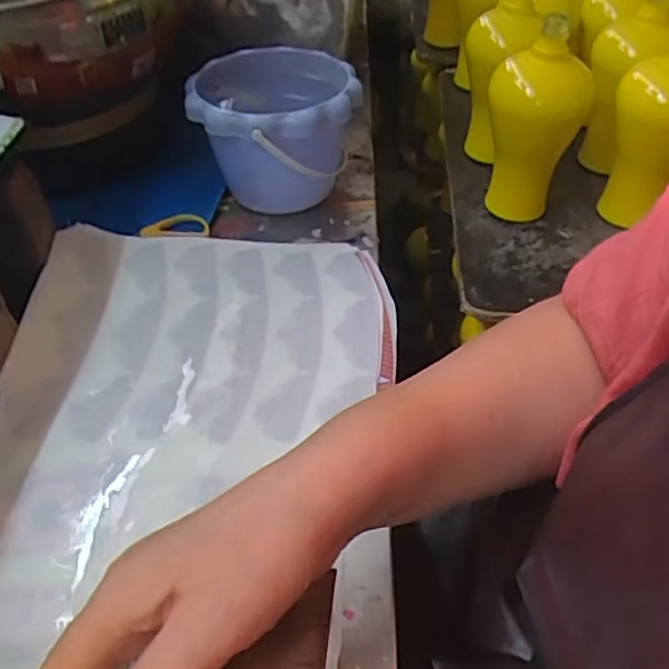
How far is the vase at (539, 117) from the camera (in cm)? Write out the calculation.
Opposite edges: (568, 23), (484, 202)
Real size ≈ 22.1 cm
Apparent size = √((568 - 484)² + (202 - 23)²) = 198 px
Focal length ≈ 630 px
Depth = focal length × real size / apparent size = 630 × 22.1 / 198 = 70.3 cm
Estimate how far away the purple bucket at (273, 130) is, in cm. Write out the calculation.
Opposite edges: (183, 101), (363, 101)
Real size ≈ 17.8 cm
Apparent size = 363 - 183 = 180 px
Depth = focal length × real size / apparent size = 630 × 17.8 / 180 = 62.3 cm
